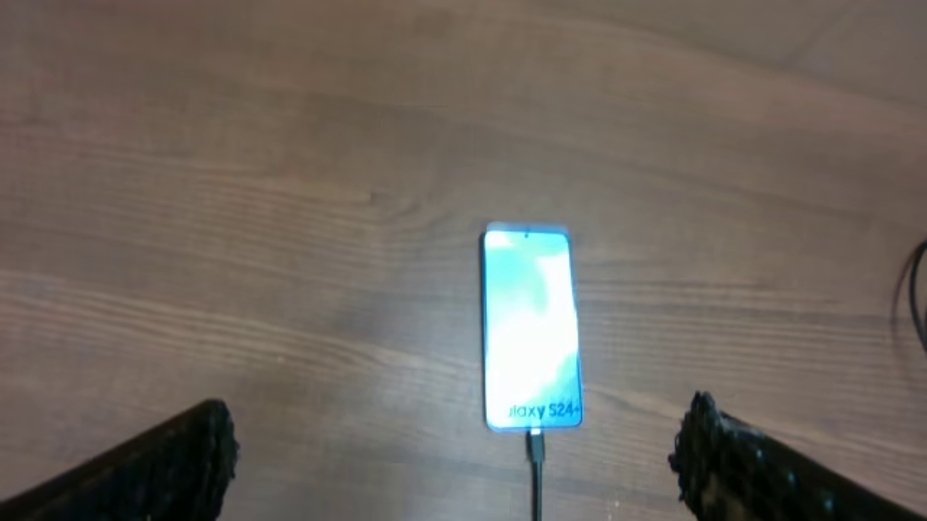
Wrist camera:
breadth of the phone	7.5 cm
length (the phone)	16.1 cm
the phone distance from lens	36.3 cm
